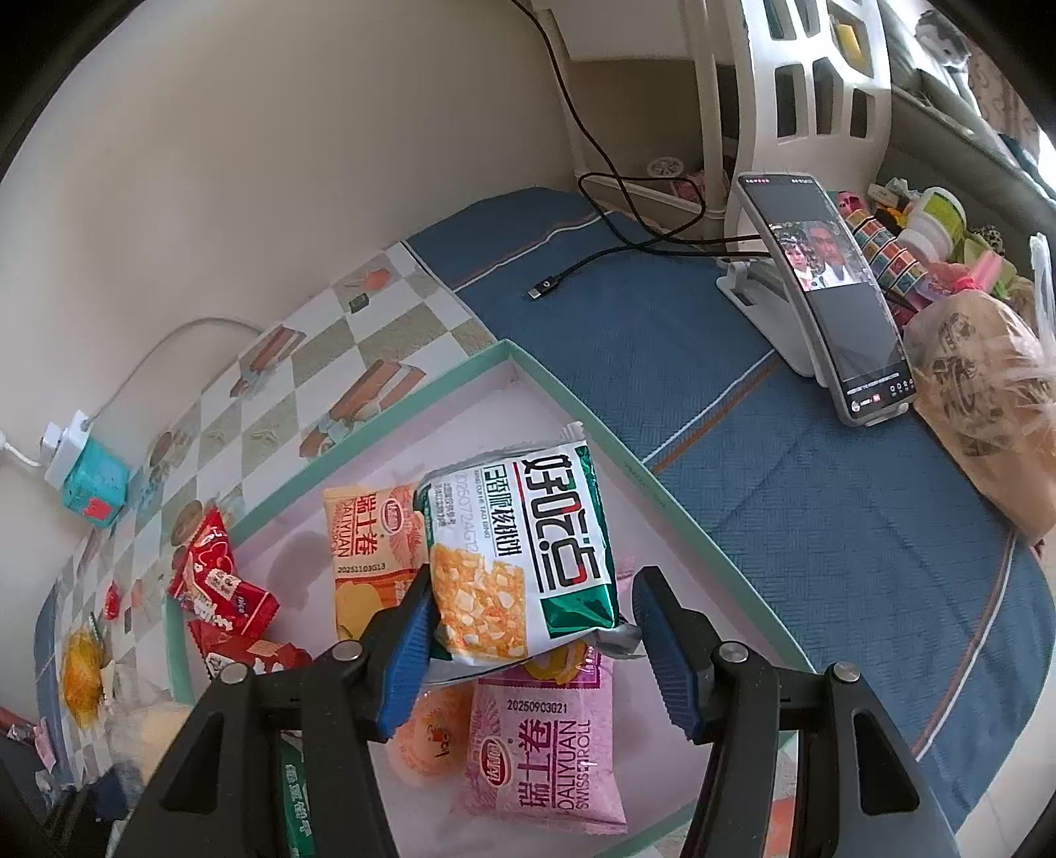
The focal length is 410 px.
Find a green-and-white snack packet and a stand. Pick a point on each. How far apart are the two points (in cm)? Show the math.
Green-and-white snack packet: pixel (522, 528), depth ≈ 11.0 cm
Stand: pixel (767, 316), depth ≈ 22.9 cm
Difference in the image plane ≈ 19.9 cm
Depth difference = 22.9 - 11.0 = 11.9 cm
Straight-line distance = √(difference in the image plane² + depth difference²) = √(19.9² + 11.9²) = 23.2 cm
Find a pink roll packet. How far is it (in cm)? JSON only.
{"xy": [548, 753], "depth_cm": 10.7}
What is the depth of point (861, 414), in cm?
16.7
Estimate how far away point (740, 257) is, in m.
0.248
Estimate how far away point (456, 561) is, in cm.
10.4
